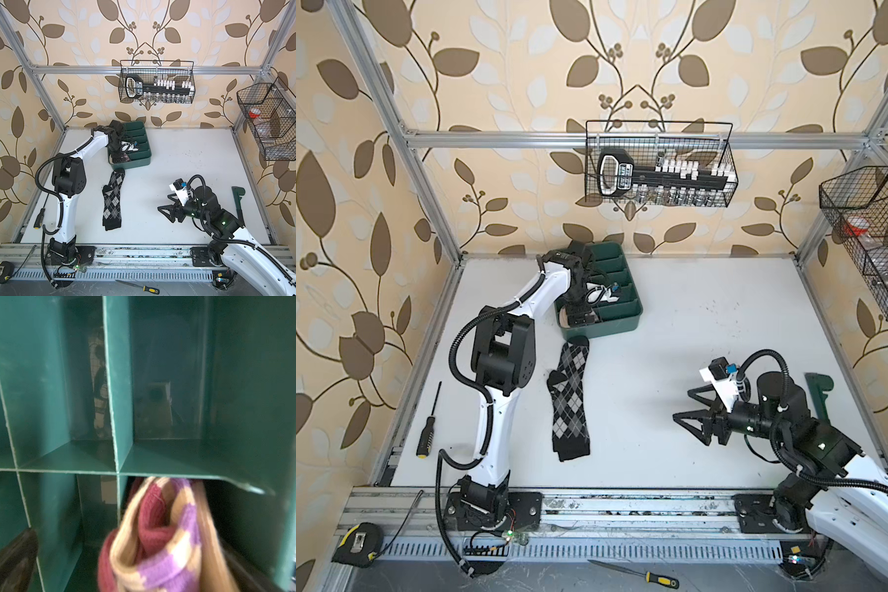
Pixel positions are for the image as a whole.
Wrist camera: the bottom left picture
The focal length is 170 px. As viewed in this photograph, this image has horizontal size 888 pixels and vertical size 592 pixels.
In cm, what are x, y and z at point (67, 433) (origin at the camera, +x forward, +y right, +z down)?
(13.8, -7.2, -0.9)

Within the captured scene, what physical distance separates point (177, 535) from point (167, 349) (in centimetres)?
11.5

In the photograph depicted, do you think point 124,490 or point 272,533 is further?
point 124,490

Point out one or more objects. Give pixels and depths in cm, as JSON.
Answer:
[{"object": "bunched beige sock", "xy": [161, 534], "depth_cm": 7.4}, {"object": "green tray", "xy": [46, 398], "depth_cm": 10.9}]

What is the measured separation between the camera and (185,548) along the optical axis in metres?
0.067

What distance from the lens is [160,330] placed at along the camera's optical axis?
0.405ft

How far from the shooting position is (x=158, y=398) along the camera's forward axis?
135 mm

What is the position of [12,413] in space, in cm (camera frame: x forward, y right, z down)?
(7.9, -7.4, -1.6)

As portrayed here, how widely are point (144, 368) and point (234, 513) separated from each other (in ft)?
0.345

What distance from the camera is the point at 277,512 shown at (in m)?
0.066

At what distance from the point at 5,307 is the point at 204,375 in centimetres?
12.8

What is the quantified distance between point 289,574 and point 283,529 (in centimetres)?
1.6

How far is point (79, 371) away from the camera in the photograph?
0.131m

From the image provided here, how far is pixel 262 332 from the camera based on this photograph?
0.074 meters

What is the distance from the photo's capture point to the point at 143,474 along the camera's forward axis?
80mm

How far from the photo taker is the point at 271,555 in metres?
0.069

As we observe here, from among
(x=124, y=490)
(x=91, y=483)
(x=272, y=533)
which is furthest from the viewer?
(x=91, y=483)

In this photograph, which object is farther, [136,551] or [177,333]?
[177,333]
